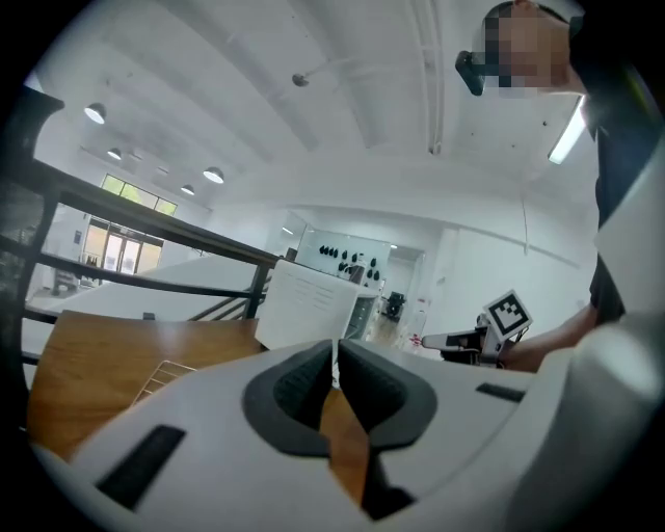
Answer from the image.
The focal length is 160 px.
the surface at (457, 319) depth (from camera)	155 centimeters
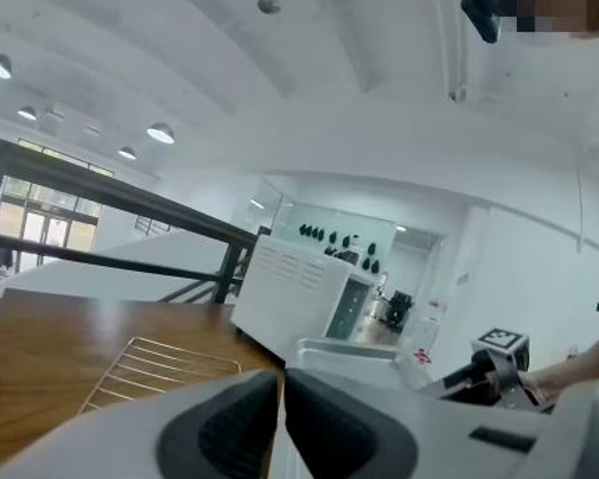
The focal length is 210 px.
the surface at (364, 208) depth (from camera)	411 centimeters
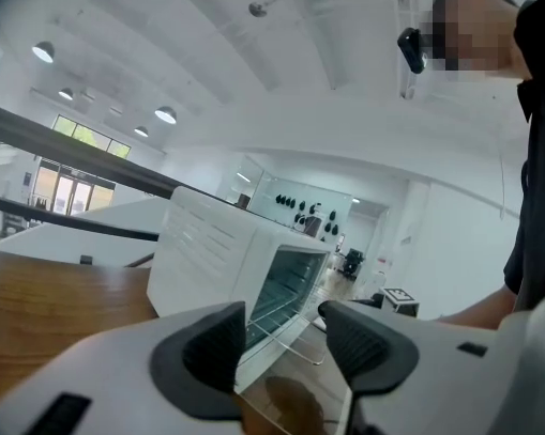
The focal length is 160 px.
the surface at (200, 119) depth (from camera)	415 centimeters
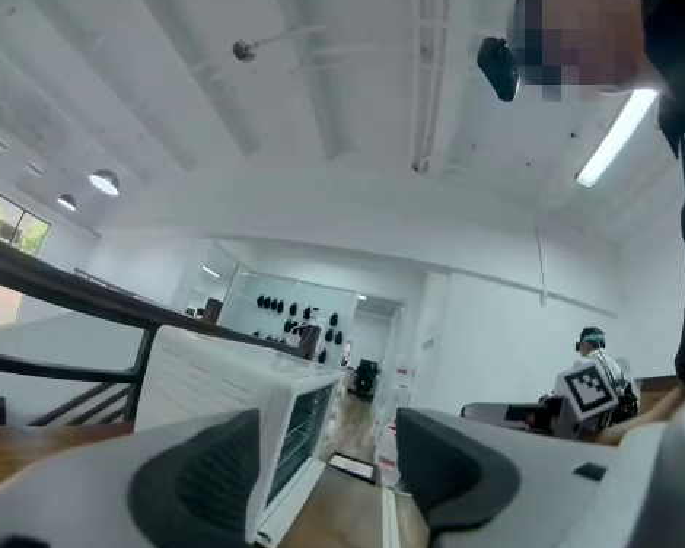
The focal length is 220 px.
the surface at (226, 161) depth (from camera)	324 centimeters
